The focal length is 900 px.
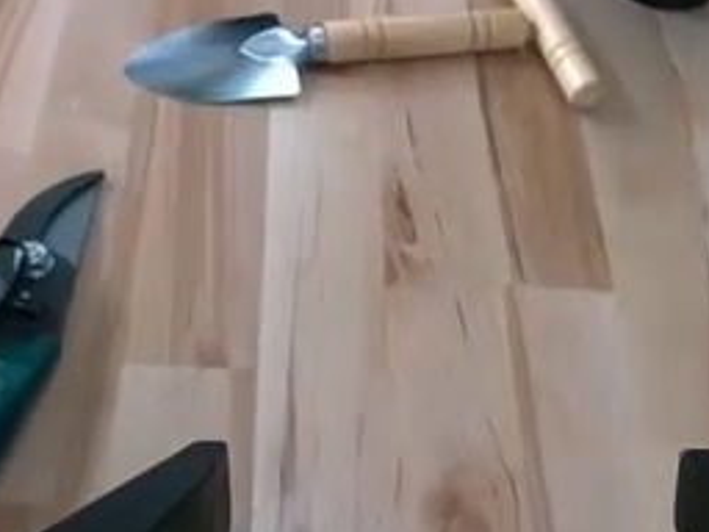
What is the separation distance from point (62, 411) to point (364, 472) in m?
0.10

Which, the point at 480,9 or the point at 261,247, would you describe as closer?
the point at 261,247

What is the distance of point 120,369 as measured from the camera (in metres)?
0.29

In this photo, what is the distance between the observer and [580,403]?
30.7 cm

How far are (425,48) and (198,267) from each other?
14.8cm

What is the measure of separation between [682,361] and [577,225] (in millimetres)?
68

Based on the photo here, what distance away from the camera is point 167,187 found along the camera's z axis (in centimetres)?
33.9

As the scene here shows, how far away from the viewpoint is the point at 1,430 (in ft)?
0.87

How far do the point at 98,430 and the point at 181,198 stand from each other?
0.322ft

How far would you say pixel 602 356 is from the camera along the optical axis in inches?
12.59

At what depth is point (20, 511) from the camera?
25.8 cm

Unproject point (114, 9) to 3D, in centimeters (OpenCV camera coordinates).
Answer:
(-10.2, -10.9, 39.5)

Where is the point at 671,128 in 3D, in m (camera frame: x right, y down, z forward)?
(0.139, -0.060, 0.397)

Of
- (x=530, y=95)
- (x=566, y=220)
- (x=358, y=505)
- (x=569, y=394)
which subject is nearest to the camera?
(x=358, y=505)

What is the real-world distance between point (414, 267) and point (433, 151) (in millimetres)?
60

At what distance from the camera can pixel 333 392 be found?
29.6 cm

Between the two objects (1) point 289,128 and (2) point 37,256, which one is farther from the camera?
(1) point 289,128

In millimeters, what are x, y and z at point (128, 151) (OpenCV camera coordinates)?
(-85, -43, 347)

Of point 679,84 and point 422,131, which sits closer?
point 422,131

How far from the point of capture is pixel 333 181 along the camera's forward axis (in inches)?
13.85

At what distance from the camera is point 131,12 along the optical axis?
39.5 centimetres

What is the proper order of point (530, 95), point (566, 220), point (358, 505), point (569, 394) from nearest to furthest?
1. point (358, 505)
2. point (569, 394)
3. point (566, 220)
4. point (530, 95)

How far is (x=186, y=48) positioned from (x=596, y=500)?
0.795 ft
